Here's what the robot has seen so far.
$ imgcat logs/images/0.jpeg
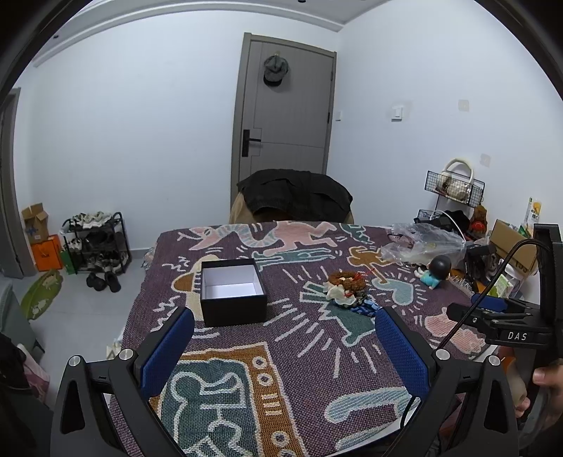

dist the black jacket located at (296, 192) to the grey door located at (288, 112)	1.181 meters
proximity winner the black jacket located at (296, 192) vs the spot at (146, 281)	the spot at (146, 281)
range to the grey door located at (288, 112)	1.627 meters
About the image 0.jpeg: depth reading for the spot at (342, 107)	1.563 meters
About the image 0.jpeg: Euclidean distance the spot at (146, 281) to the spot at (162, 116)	1.602 meters
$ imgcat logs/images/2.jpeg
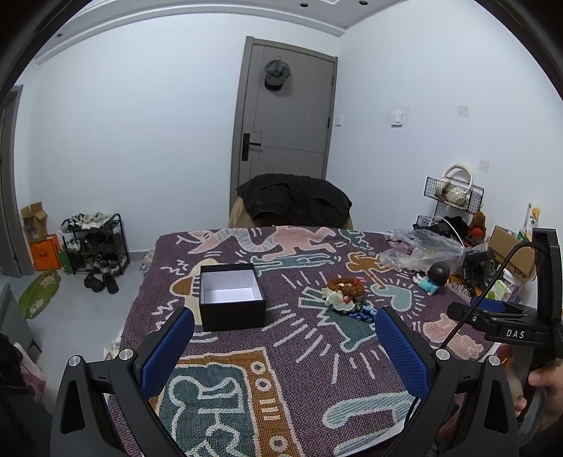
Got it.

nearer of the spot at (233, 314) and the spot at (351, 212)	the spot at (233, 314)
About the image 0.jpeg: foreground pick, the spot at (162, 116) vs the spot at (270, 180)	the spot at (270, 180)
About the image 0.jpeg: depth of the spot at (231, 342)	0.302 meters
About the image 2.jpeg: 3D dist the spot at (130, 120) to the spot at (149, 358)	1.971 meters
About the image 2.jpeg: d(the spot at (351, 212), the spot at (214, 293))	1.452 meters
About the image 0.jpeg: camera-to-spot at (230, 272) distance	0.419 meters
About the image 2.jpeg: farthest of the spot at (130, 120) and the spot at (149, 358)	the spot at (130, 120)
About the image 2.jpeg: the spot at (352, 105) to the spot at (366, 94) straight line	0.186 meters
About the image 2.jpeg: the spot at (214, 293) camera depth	0.411 meters
